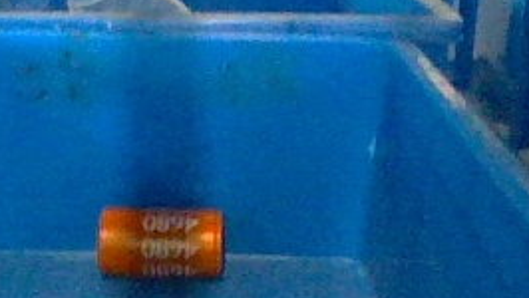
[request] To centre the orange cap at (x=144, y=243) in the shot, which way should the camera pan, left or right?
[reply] left
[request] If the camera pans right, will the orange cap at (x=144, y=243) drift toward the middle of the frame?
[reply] no
